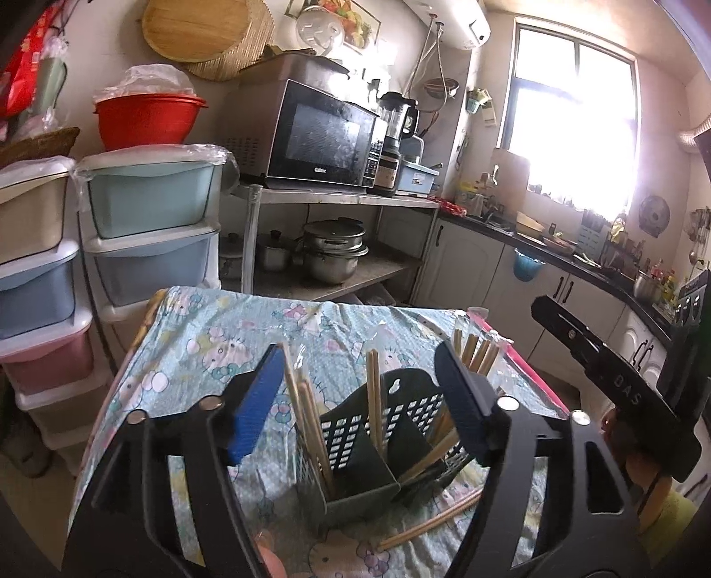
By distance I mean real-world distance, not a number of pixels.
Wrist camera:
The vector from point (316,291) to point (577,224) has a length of 179.9 cm.
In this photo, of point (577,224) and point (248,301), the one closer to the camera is point (248,301).
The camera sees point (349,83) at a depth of 106.9 cm.
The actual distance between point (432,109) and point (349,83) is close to 71.3 cm.
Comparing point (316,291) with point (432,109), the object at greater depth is point (432,109).
